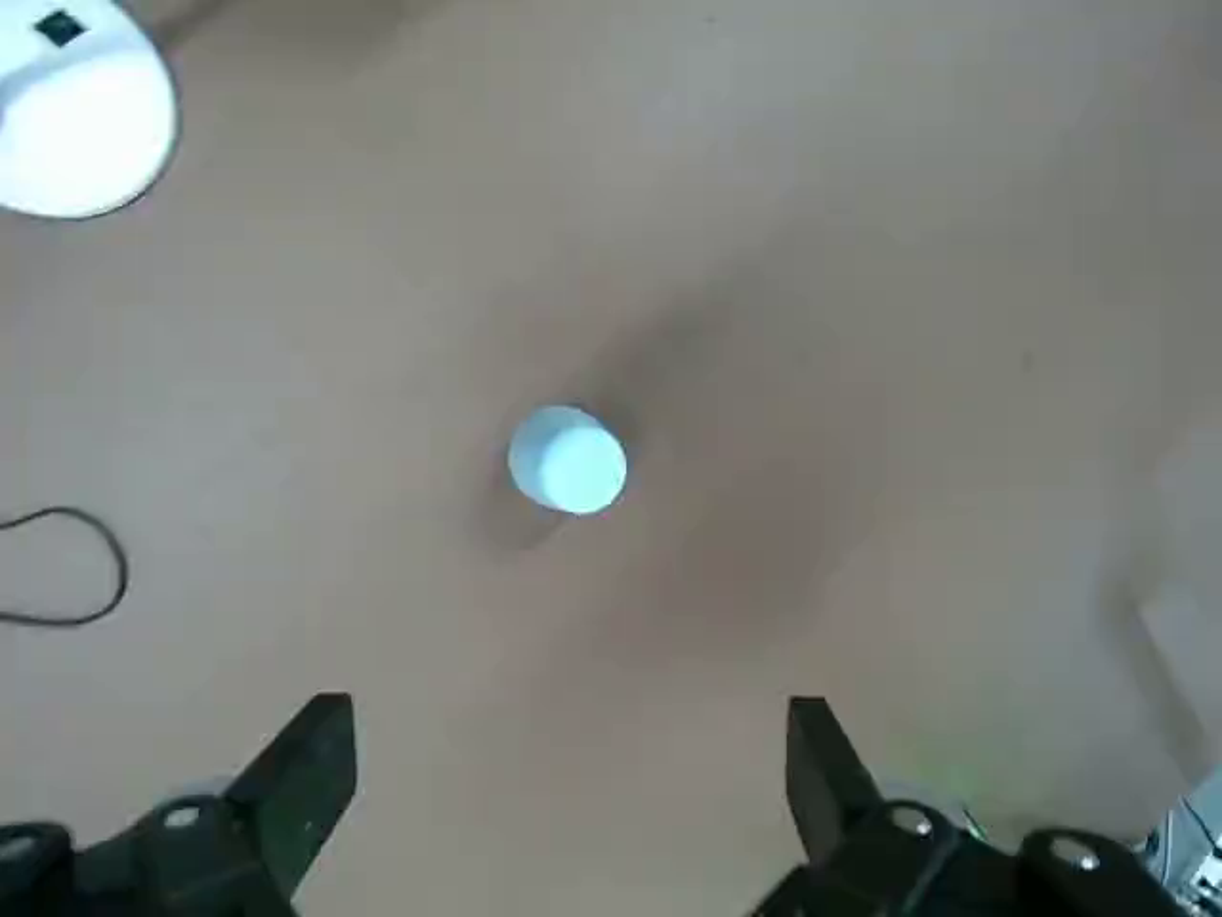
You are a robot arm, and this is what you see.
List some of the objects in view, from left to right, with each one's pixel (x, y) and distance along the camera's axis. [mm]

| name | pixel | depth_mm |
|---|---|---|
| white round object | [88, 123] | 438 |
| black cable | [117, 553] | 482 |
| white round object | [562, 457] | 469 |

